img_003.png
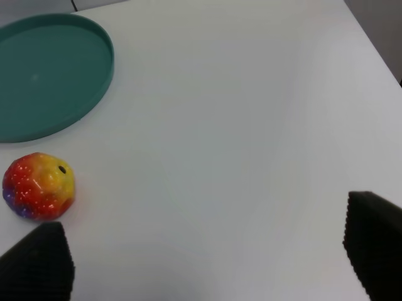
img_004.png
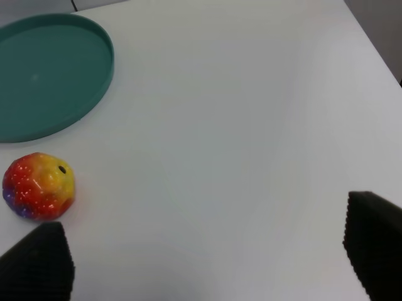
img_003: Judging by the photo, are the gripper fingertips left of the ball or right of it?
right
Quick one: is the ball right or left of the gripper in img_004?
left
